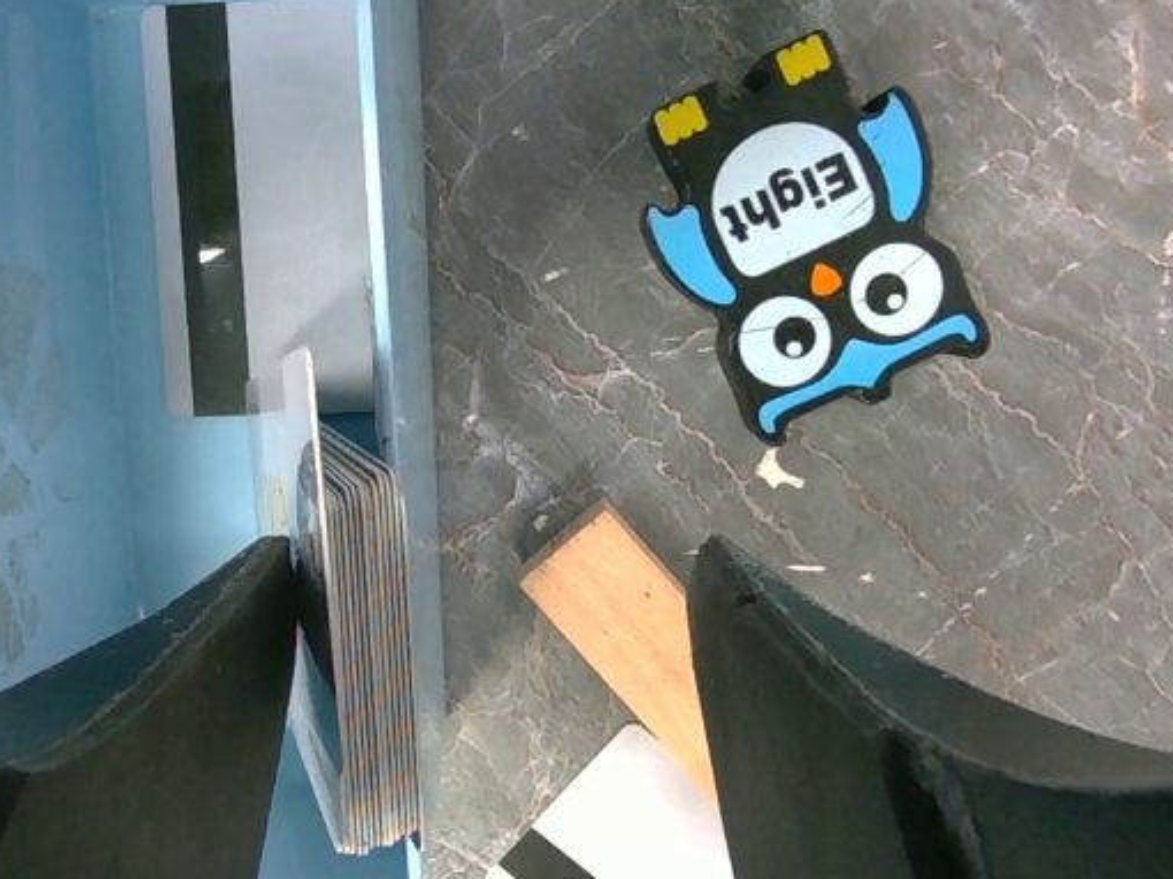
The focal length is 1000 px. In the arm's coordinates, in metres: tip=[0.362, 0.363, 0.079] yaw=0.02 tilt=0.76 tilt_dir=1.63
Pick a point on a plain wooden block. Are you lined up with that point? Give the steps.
Plain wooden block: pixel (599, 583)
Where the gripper would land if it went straight down: (508, 478)
Error right in the picture ≈ 0.019 m
Error up in the picture ≈ -0.019 m
Picture right, in the arm's axes = (cos(yaw), sin(yaw)) = (cos(0.02), sin(0.02)) = (1.000, 0.020)
Picture up, in the arm's axes = (-sin(yaw), cos(yaw)) = (-0.020, 1.000)
Move = error right × picture right + error up × picture up = 0.019 × (1.000, 0.020) + (-0.019) × (-0.020, 1.000) = (0.019, -0.019) m
Target = tip + move = (0.362, 0.363) + (0.019, -0.019) = (0.381, 0.344) m
Length of the move = √(0.019² + (-0.019)²) = 0.027 m
Lined up (within 0.02 m)? 0.027 ≥ 0.02, so no
